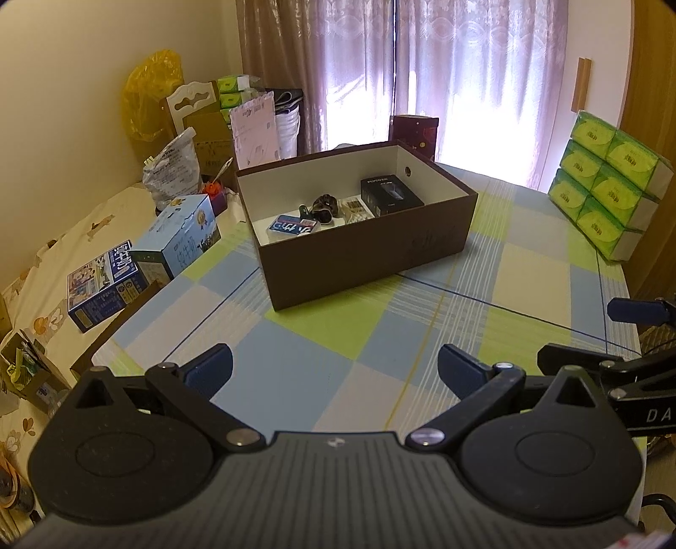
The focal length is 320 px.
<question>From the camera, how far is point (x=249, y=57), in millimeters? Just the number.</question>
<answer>1585</answer>
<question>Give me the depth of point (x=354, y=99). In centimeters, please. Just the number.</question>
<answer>151.2</answer>
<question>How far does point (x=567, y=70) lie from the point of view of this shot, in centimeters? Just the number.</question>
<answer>85.1</answer>
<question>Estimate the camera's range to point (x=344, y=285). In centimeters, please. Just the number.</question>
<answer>44.7</answer>
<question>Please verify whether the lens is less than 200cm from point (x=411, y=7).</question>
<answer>Yes</answer>
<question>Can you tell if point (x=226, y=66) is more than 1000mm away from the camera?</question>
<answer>Yes</answer>
